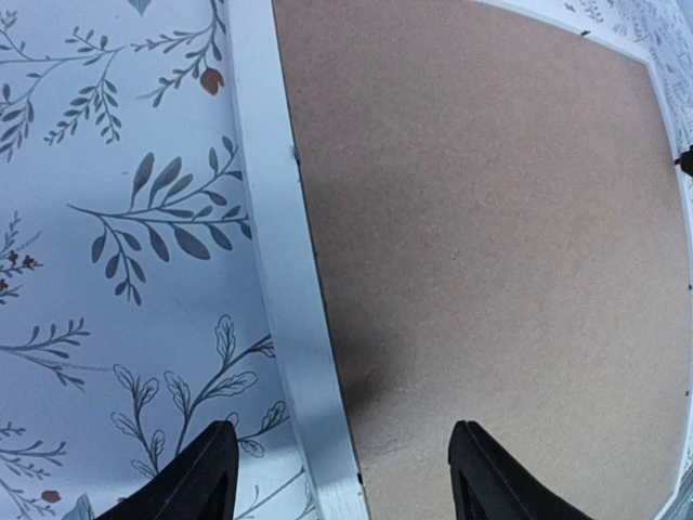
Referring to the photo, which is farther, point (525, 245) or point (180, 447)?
point (525, 245)

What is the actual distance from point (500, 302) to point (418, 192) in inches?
2.16

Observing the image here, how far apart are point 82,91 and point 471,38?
0.161 m

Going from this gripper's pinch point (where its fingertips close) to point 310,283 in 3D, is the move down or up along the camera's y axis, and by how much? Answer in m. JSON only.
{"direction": "up", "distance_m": 0.044}

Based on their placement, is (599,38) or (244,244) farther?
(599,38)

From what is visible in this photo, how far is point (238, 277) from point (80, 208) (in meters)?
0.057

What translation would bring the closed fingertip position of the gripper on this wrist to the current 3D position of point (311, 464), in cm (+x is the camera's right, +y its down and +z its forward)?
(-1.0, 1.3, 0.9)

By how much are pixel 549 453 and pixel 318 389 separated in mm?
130

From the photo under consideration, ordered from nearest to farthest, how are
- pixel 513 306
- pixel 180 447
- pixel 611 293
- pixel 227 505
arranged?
pixel 227 505, pixel 180 447, pixel 513 306, pixel 611 293

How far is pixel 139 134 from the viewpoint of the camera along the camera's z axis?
103 mm

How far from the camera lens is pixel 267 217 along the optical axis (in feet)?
0.334

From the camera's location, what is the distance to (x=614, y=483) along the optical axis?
16.7 centimetres

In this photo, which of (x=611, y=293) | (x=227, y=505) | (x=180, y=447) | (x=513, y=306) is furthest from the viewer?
(x=611, y=293)

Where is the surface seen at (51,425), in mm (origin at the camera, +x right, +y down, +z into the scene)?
(-97, 57, 87)

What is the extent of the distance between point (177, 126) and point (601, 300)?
8.10 inches

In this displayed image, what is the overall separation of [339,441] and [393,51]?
0.142 m

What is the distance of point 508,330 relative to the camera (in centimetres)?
13.7

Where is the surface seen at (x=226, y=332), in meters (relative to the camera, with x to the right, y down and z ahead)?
(-0.036, 0.024, 0.110)

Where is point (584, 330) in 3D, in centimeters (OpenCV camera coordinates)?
(11.9, 3.7, 15.3)

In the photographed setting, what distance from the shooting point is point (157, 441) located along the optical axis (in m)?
0.100

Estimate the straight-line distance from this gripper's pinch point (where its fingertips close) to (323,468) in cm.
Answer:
2.0

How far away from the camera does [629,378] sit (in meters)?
0.169

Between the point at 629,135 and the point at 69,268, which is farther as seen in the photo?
the point at 629,135

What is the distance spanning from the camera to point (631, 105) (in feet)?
0.610

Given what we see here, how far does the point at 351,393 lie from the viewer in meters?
0.117

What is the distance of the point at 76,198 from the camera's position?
0.314 ft

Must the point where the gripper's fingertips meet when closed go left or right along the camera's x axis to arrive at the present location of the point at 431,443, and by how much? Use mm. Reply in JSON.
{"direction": "right", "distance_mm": 33}
